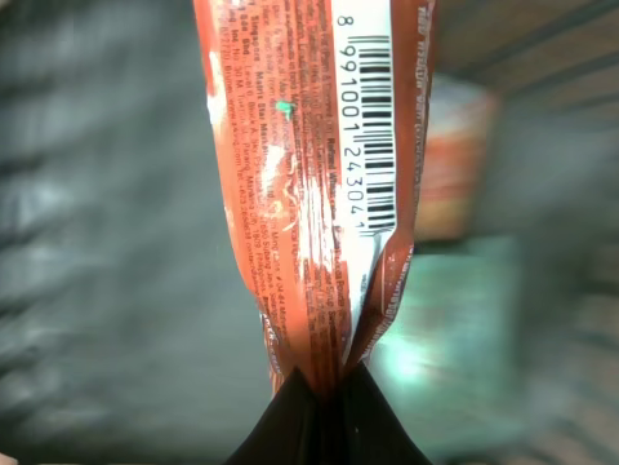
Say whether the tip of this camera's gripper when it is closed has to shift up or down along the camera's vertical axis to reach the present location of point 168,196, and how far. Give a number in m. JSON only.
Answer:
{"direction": "up", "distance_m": 0.052}

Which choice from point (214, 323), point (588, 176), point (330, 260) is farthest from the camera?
point (588, 176)

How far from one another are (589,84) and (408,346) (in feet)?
0.540

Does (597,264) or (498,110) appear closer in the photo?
(498,110)

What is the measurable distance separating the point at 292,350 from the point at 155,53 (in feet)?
0.599

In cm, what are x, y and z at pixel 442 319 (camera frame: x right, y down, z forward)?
(7.7, 5.0, 24.0)

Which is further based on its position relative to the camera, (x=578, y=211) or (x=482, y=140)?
(x=578, y=211)

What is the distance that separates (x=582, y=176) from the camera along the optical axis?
0.877ft

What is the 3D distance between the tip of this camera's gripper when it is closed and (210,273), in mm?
146

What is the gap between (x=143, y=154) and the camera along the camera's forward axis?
0.213 metres

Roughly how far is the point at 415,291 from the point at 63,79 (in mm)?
208

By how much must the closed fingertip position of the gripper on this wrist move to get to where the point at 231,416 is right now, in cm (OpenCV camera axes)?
(-4.7, 7.2, 14.7)

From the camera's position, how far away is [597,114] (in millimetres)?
231

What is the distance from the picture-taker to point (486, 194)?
0.255 meters

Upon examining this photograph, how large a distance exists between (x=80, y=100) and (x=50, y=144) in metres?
0.025

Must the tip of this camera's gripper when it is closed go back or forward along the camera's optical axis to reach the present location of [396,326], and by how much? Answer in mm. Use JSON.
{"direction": "forward", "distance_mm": 141}

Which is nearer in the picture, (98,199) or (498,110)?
(98,199)

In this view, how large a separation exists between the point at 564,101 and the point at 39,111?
26.7 centimetres

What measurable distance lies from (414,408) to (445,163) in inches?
5.79

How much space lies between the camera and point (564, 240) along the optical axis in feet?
0.898

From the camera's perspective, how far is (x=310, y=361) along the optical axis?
7.6 centimetres

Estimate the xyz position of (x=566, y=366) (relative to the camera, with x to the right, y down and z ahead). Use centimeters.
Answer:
(17.6, 9.1, 27.8)

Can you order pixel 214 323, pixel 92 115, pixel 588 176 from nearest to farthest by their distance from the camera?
pixel 92 115 < pixel 214 323 < pixel 588 176

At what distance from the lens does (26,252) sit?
0.209 metres

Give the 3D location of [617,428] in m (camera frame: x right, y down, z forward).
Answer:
(0.188, 0.120, 0.247)

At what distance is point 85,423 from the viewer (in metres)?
0.226

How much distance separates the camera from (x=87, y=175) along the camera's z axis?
20.9 centimetres
